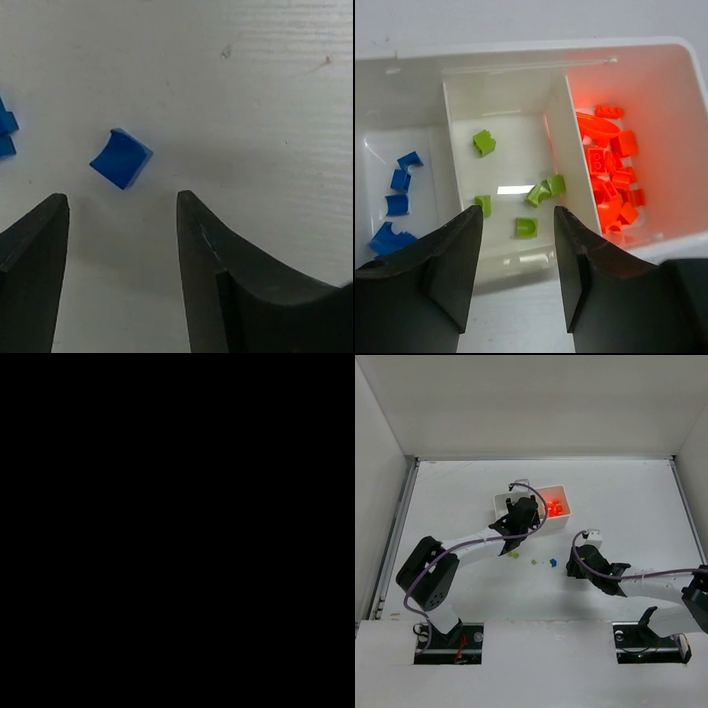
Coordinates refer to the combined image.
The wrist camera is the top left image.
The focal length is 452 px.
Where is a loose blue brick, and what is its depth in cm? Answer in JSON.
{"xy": [121, 158], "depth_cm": 16.3}
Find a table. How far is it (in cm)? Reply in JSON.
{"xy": [284, 4], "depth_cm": 14.8}
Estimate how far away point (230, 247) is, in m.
0.095
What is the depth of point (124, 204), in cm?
16.9
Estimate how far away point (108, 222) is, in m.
0.171
